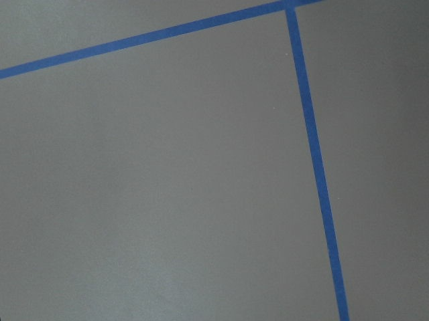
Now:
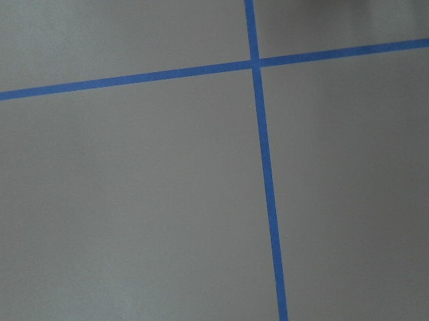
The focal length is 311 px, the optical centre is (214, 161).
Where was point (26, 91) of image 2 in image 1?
[36, 64]
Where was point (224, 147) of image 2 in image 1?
[260, 104]
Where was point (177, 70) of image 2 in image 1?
[200, 21]
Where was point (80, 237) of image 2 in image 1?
[111, 217]
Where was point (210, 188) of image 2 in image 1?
[248, 152]
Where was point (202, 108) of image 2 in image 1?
[231, 62]
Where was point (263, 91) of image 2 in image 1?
[300, 35]
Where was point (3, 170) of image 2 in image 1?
[22, 152]
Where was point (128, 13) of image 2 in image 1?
out of view
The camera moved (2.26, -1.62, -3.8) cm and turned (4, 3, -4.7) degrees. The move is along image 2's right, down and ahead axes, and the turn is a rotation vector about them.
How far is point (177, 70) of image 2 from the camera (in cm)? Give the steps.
Match in image 1: (200, 21)
Lens distortion: small
Corrected for the turn = (200, 21) rotated by (-4, -3, 4.7) degrees = (195, 45)
Parallax in y = 45 - 70 = -25 px
Pixels from centre = 45 - 161 = -116 px
Depth = (focal length * move down - pixels from centre * move ahead) / parallax = (311 * (-1.62) - (-116) * (-3.8)) / (-25) = (-503.82 - 440.8) / (-25) = -944.62 / (-25) = 37.8 cm
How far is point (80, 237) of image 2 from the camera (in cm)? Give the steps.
Match in image 1: (111, 217)
Lens distortion: small
Corrected for the turn = (111, 217) rotated by (-4, -3, 4.7) degrees = (86, 231)
Parallax in x = 86 - 80 = 6 px, too small to triangulate
Estimated depth ≈ 38.4 cm
